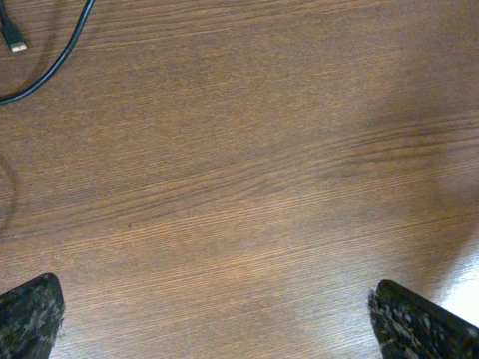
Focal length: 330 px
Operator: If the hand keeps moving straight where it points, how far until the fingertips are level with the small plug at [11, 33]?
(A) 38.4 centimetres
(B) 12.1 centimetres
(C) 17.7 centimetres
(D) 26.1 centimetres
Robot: (D) 26.1 centimetres
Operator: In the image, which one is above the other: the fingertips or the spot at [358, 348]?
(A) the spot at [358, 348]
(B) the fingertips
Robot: (B) the fingertips
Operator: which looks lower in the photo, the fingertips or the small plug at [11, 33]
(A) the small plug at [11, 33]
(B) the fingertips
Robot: (B) the fingertips
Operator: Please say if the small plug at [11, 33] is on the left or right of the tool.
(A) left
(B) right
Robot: (A) left
